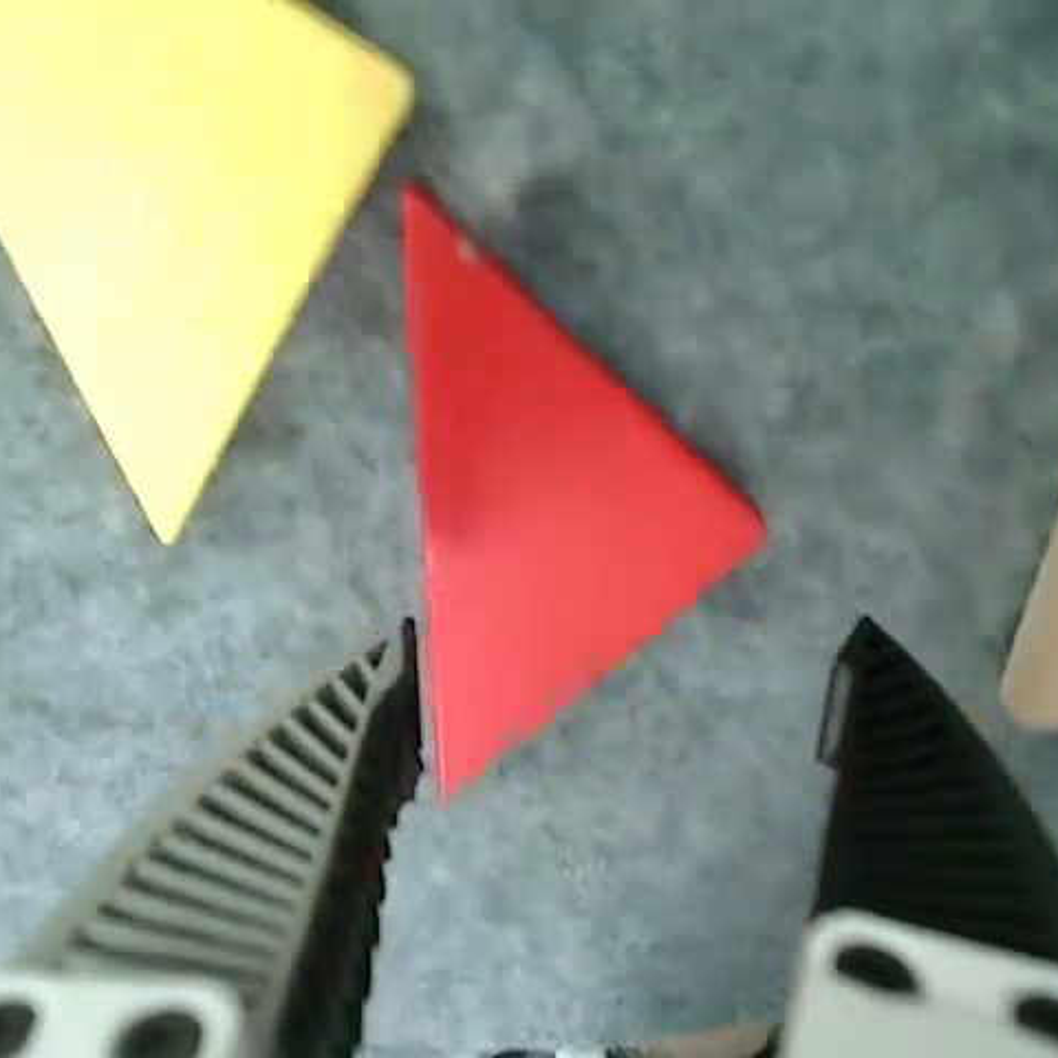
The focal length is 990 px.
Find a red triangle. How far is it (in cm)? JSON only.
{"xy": [543, 505], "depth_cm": 14.1}
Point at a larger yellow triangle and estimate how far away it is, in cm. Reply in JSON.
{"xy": [148, 199], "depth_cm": 11.4}
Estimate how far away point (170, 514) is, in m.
0.135
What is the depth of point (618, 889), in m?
0.187
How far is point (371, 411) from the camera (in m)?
0.136
